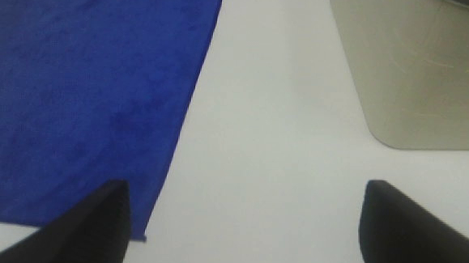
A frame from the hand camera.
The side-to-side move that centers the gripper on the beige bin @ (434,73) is 115mm right.
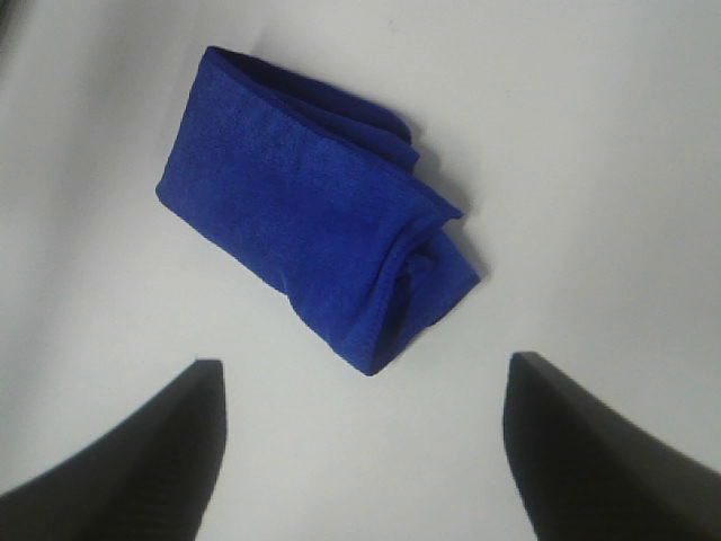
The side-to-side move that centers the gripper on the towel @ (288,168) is 34mm left.
